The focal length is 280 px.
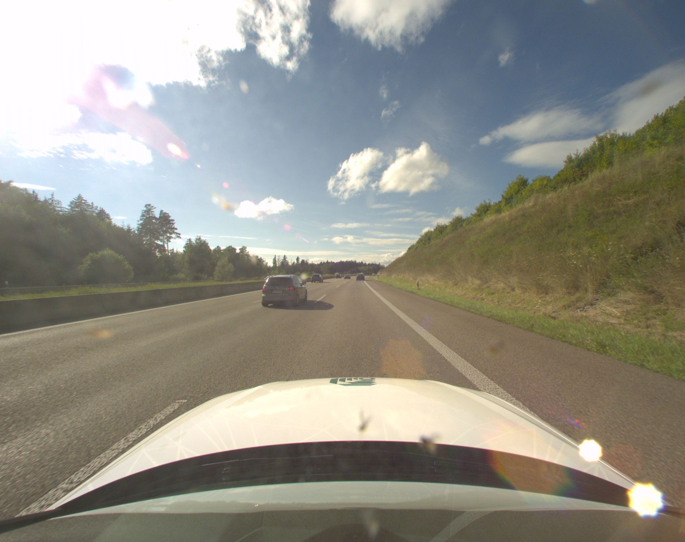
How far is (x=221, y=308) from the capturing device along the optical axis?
1336 centimetres

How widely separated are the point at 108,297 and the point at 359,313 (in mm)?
10935

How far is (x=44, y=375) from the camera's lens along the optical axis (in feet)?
14.9

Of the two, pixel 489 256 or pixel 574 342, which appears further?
pixel 489 256

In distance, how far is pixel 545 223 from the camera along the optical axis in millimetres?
20177

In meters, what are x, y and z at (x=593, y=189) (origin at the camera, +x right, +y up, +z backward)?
(15.89, 5.08, -17.18)

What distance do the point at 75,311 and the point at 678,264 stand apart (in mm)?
19759

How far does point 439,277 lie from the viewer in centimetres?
2721

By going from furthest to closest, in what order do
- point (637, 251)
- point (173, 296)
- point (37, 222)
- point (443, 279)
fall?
1. point (37, 222)
2. point (443, 279)
3. point (173, 296)
4. point (637, 251)

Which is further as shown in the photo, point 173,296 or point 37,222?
point 37,222

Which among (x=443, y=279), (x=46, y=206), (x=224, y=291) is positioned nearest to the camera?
(x=224, y=291)

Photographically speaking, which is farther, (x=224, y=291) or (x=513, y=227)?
(x=513, y=227)

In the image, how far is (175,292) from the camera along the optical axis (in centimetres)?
1684

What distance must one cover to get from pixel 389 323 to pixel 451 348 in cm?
316

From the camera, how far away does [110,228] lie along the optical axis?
7221 centimetres

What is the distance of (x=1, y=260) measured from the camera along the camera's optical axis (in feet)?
113

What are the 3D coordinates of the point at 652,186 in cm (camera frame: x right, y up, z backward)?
(1536, 410, -1340)

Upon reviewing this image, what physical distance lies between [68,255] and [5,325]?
60973mm

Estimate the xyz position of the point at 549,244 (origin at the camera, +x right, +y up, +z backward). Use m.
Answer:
(12.26, 1.54, -16.16)

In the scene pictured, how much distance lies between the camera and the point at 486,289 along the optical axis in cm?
1666

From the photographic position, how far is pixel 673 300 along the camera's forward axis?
695 centimetres

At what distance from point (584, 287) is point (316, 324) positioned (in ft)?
32.8

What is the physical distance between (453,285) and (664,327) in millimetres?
16129
